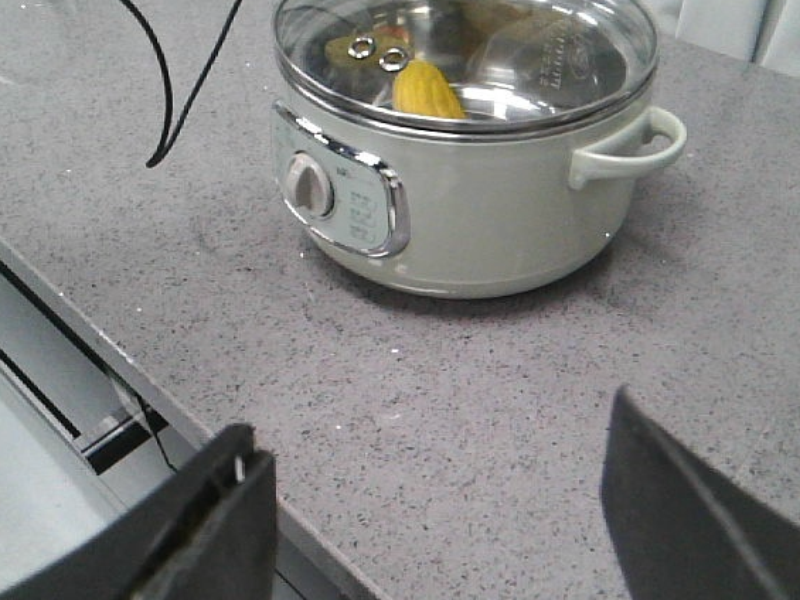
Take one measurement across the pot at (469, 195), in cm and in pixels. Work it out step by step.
Actual size ≈ 24.0 cm
Opposite edges: (272, 126), (684, 126)
Apparent size = 684 − 272 = 412 px
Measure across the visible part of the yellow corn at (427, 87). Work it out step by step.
Actual size ≈ 4.4 cm
Opposite edges: (394, 81), (455, 92)
Apparent size = √((455 − 394)² + (92 − 81)²) = 62 px
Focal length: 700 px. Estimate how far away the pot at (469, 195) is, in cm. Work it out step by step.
Depth = focal length × actual size ÷ apparent size = 700 × 24.0 ÷ 412 = 40.8 cm
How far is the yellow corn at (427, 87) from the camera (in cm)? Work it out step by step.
Depth = focal length × actual size ÷ apparent size = 700 × 4.4 ÷ 62 = 49.7 cm
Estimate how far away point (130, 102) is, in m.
0.644
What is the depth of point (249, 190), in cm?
55.0
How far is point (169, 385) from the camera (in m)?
0.409
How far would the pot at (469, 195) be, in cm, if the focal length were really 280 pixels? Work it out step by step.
Depth = focal length × actual size ÷ apparent size = 280 × 24.0 ÷ 412 = 16.3 cm
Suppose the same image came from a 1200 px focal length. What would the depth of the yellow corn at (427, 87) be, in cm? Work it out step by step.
Depth = focal length × actual size ÷ apparent size = 1200 × 4.4 ÷ 62 = 85.2 cm
